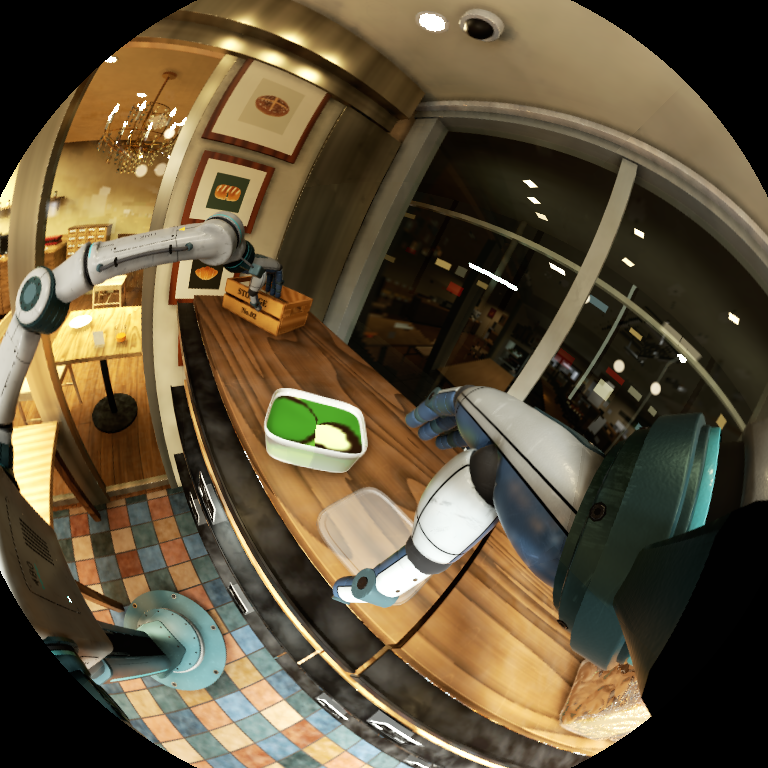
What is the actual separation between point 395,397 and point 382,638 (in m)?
0.45

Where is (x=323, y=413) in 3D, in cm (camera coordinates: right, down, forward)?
(-8.5, 4.2, 35.5)

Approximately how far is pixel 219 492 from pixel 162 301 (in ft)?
2.33

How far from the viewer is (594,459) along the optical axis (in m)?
0.05

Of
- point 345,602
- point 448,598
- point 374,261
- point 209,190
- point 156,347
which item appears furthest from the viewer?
point 374,261

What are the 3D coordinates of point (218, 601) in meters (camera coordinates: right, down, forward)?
(-0.833, 1.094, 0.768)

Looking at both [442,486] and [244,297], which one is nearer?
[442,486]

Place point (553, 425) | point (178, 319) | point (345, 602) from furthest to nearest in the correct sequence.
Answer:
1. point (178, 319)
2. point (345, 602)
3. point (553, 425)

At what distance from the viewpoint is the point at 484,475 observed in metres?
0.07

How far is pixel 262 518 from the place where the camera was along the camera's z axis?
243mm

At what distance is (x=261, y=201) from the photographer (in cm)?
67.3

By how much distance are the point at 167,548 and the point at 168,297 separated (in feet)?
4.18

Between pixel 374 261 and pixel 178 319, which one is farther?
pixel 374 261

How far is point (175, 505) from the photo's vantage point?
3.465 feet

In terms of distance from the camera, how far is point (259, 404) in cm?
36.0

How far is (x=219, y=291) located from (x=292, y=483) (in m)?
0.86

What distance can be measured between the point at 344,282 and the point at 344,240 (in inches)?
7.97

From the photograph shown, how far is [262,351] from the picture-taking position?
480 millimetres

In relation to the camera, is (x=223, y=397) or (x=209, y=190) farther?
(x=209, y=190)

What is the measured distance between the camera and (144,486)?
0.98m

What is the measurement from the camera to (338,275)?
3.725ft

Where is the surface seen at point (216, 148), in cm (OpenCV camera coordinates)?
(-53.1, -74.7, 44.1)

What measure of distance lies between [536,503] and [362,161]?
1.22 metres
